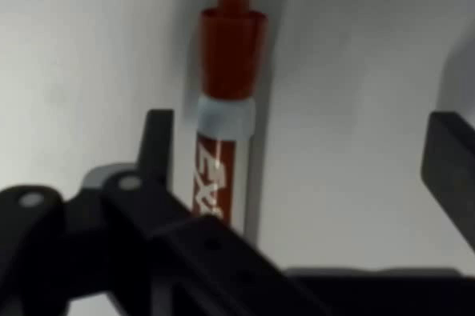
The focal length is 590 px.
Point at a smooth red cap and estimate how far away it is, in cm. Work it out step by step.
Position in the image: (233, 25)
Endpoints: (200, 46), (263, 46)
Span in pixels = 263 - 200 = 63 px
Physical span ≈ 1.8 cm
Distance = focal length · physical span / span in pixels = 590 · 1.8 / 63 = 16.9 cm
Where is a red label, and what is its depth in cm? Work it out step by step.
Position in the image: (215, 151)
Endpoints: (194, 178), (232, 181)
Span in pixels = √((232 - 194)² + (181 - 178)²) = 38 px
Physical span ≈ 1.2 cm
Distance = focal length · physical span / span in pixels = 590 · 1.2 / 38 = 18.6 cm
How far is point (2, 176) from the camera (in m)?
0.195
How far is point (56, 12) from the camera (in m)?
0.175
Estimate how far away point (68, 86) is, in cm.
18.3
